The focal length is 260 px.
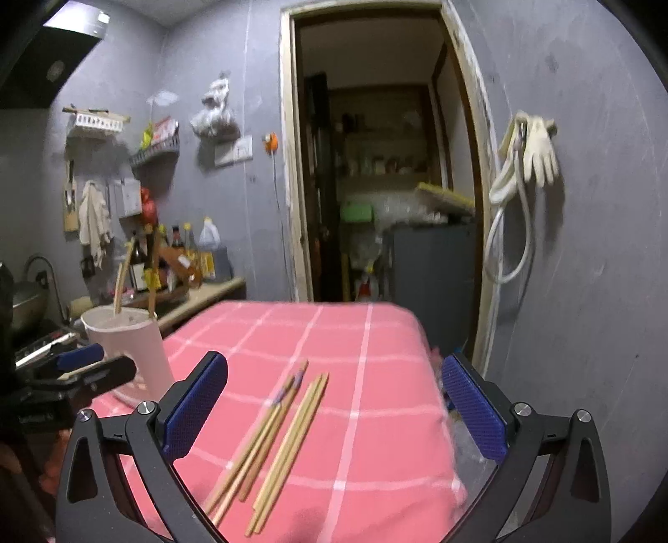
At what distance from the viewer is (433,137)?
1747mm

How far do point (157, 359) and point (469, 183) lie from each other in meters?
1.646

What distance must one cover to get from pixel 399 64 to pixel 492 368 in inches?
85.58

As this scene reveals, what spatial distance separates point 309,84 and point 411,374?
1896 millimetres

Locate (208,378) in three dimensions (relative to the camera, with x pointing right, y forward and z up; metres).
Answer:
(-0.047, 0.085, -0.038)

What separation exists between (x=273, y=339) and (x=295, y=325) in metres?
0.062

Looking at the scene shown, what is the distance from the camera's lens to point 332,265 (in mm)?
1757

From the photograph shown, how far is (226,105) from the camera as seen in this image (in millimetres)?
784

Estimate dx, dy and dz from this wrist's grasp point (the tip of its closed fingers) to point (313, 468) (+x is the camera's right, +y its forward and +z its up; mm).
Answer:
(-18, 61, -139)

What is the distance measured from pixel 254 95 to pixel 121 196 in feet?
2.279

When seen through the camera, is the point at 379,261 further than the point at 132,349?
Yes

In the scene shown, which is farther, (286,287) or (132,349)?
(286,287)

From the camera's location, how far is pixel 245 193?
90.0cm

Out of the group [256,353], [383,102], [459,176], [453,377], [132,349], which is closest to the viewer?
[453,377]

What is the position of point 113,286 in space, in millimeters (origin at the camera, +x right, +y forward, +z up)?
(-931, 803, -33)

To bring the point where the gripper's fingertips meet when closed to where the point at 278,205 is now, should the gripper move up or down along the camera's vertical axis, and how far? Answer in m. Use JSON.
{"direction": "up", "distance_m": 0.303}

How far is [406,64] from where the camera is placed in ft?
4.747

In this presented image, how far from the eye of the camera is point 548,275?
1.898 ft

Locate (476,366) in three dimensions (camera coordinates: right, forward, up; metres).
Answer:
(0.617, 0.926, -0.374)

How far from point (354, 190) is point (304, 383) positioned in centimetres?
199.1

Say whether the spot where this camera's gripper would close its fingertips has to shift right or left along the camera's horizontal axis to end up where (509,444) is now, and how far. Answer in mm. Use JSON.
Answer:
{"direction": "right", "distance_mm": 51}

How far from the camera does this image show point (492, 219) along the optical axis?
0.760 m

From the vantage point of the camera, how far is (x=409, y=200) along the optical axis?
129.6 centimetres

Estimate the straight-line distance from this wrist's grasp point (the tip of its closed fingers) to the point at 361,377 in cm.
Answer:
22.4

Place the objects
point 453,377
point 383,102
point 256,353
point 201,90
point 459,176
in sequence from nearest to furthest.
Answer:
1. point 453,377
2. point 256,353
3. point 201,90
4. point 459,176
5. point 383,102

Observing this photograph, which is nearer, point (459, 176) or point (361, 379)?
point (361, 379)

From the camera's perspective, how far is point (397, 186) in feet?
6.625
